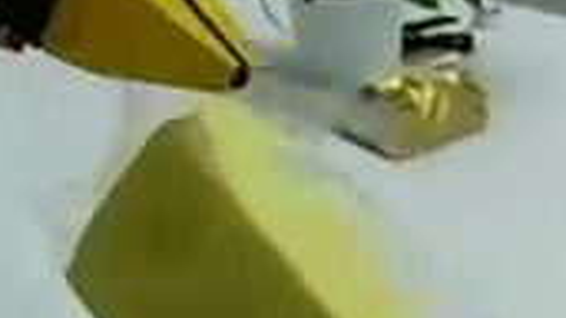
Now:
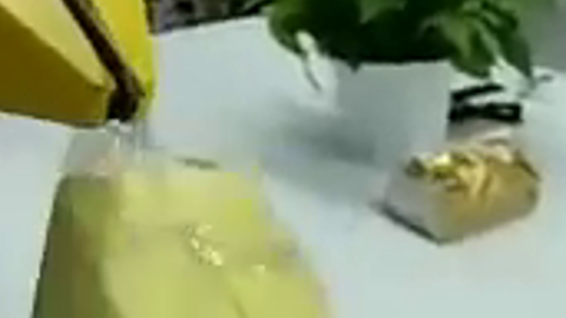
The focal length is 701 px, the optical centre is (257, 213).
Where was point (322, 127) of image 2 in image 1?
[280, 56]
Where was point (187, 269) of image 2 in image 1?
moved
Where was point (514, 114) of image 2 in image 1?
[465, 43]
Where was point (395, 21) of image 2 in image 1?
out of view
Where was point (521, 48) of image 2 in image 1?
out of view
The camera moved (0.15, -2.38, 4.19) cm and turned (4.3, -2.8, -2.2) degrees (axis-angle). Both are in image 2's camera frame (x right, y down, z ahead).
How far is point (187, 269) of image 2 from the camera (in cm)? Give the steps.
In image 1: it moved, so can't triangulate
Estimated depth ≈ 11.4 cm
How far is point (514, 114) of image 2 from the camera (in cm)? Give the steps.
In image 1: (465, 43)
Lens distortion: too large to triangulate
Estimated depth ≈ 95.9 cm
